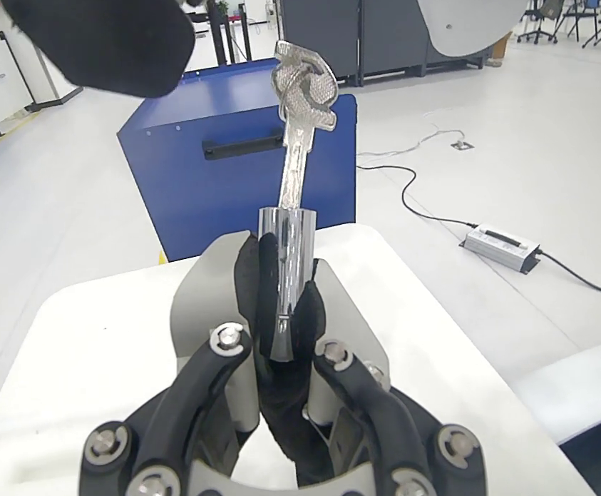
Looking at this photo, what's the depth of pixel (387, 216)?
181.8 cm
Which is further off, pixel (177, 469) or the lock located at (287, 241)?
the lock located at (287, 241)
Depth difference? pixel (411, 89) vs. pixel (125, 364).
340.0 cm
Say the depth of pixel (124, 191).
234.1 cm
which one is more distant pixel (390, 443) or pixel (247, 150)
pixel (247, 150)
